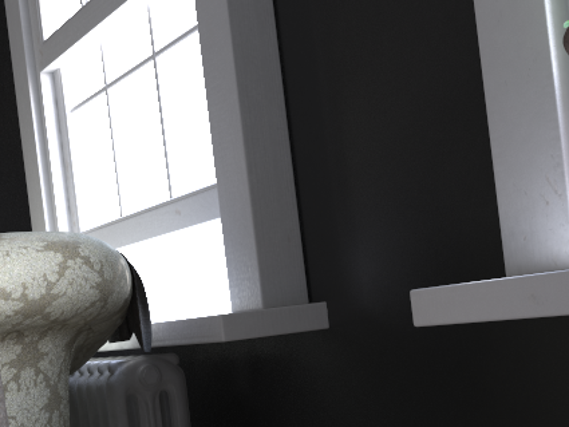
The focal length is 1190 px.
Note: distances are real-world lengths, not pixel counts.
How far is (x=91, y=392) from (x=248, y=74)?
3.51 feet

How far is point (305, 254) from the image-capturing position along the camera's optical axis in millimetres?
3062

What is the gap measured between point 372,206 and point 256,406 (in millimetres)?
848

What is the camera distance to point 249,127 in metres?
3.04

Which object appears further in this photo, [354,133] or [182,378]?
[182,378]

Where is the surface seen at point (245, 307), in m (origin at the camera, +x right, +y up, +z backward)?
(-0.10, -0.24, -3.07)

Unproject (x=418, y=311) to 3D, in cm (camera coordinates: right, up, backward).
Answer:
(24, -18, -214)

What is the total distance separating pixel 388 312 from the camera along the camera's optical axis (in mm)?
2753

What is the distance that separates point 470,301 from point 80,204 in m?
2.62

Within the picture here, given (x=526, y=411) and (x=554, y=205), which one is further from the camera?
(x=526, y=411)

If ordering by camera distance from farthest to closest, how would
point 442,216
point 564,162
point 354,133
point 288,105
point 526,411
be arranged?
point 288,105, point 354,133, point 442,216, point 526,411, point 564,162

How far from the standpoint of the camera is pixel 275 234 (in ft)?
9.94

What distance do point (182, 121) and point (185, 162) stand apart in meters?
0.12

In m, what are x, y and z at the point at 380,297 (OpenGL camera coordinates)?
(0.22, -0.20, -2.78)

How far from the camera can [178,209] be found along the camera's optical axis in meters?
3.59

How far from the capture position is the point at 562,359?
2.27 m

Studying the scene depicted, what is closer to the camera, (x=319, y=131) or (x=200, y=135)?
(x=319, y=131)

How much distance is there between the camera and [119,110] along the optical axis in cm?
401

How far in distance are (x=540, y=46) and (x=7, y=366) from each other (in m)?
1.24

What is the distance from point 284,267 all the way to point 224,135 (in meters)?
0.38

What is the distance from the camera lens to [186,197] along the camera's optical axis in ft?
11.6

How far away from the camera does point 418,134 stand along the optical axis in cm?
262

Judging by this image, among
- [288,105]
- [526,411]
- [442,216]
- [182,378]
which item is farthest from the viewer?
[182,378]
